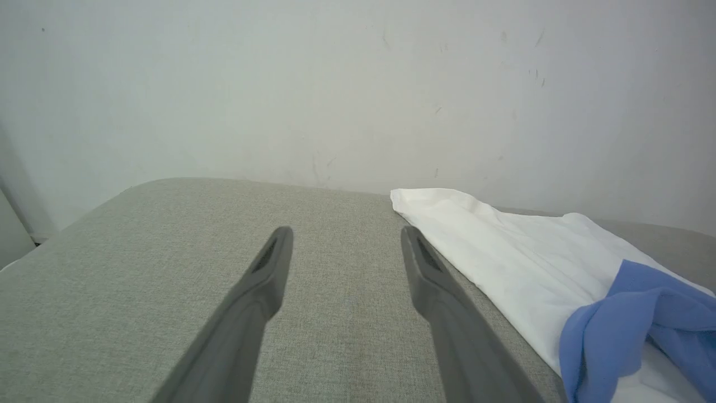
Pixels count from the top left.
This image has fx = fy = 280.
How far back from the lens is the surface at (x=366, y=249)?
30.6cm
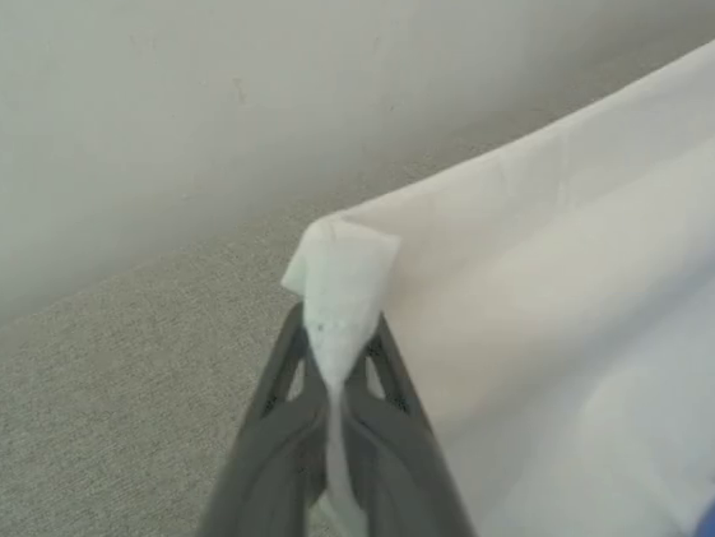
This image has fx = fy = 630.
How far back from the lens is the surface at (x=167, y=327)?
29.5cm
